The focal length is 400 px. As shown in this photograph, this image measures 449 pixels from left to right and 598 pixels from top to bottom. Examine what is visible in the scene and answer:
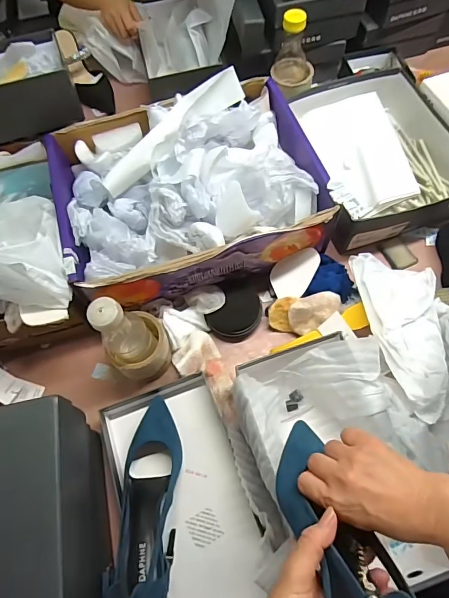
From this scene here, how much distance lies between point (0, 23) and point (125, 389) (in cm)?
251.5

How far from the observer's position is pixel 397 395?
0.58 meters

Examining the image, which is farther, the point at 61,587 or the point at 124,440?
the point at 124,440

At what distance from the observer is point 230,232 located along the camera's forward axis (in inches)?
25.25

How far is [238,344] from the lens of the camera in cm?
65.2

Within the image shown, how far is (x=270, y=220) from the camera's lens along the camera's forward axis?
0.65m

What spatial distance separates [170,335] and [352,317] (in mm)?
286

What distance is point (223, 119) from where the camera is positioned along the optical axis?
2.117 feet

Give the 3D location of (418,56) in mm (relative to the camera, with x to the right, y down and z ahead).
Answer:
(453, -566, 936)

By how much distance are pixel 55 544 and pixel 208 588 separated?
0.23m

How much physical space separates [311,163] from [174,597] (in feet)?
2.07

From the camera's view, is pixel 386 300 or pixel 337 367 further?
pixel 386 300

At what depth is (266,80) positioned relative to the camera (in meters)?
0.69

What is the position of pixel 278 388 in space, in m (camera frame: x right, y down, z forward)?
(0.078, 0.129, 0.580)

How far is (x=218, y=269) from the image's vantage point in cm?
62.4

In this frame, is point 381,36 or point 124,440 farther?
point 381,36

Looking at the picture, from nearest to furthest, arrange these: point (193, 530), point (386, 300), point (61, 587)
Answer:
point (61, 587)
point (193, 530)
point (386, 300)

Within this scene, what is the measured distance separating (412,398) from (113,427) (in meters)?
0.43

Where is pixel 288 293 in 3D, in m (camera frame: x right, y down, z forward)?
(0.104, -0.009, 0.652)

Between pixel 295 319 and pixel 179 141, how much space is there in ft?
1.09

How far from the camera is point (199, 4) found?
35.48 inches

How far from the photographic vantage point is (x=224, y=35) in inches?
31.22

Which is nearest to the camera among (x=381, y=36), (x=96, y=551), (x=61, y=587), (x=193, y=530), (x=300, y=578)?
(x=300, y=578)
